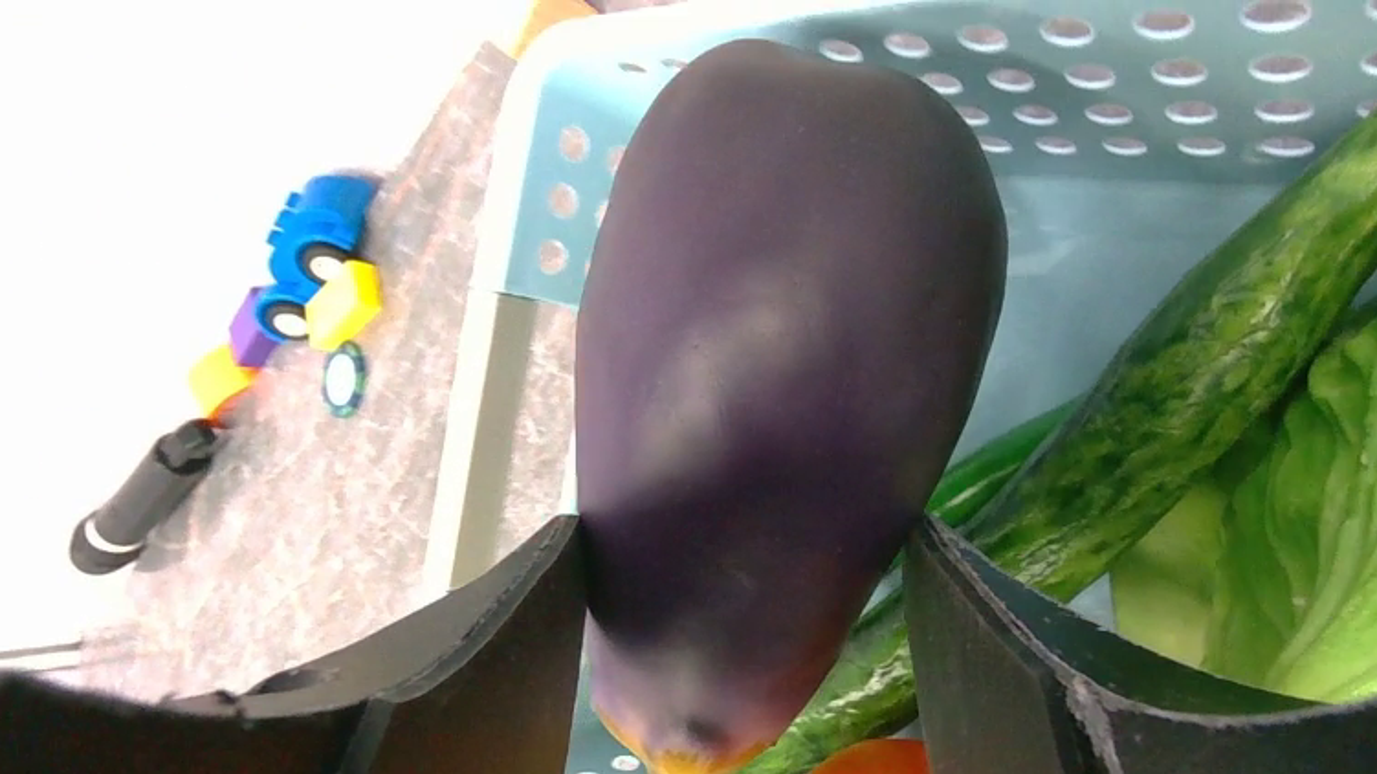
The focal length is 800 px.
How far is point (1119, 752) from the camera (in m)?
0.061
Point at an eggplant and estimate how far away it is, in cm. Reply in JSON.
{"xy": [791, 307], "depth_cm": 11.2}
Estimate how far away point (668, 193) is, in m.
0.116
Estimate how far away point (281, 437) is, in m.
0.464
